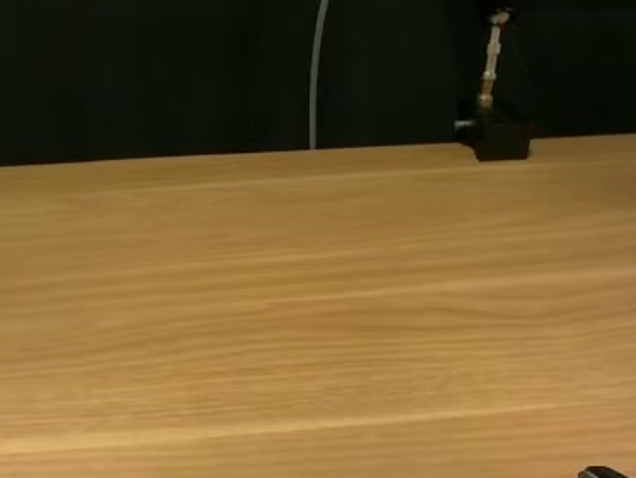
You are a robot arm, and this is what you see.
Need depth of the spot at pixel [380, 322] from the camera.
=> 15.1 inches from the camera.
Need depth of the spot at pixel [124, 39] from the camera.
=> 25.0 inches from the camera.
Need depth of the spot at pixel [475, 237] from the camera.
=> 18.8 inches from the camera.
